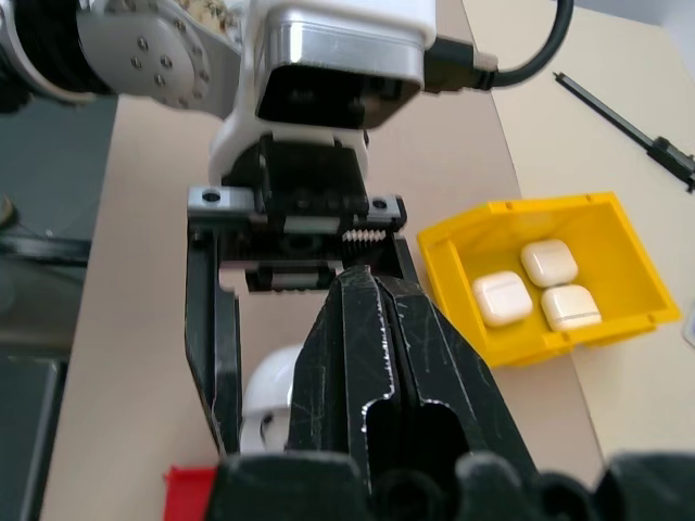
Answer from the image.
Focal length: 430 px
Input: If I drew a straight line from point (235,344) to point (386,27), how long would it be in inches? No need to be exact.
Output: 4
Input: Point (72,94): more than 6.3 inches from the lens or not? (Y/N)
Output: Y
Input: Check whether point (235,344) lies at a greater depth than point (418,339). (Y/N)
Output: Y
Input: Is point (552,364) or point (254,127) the nearer one?
Output: point (254,127)
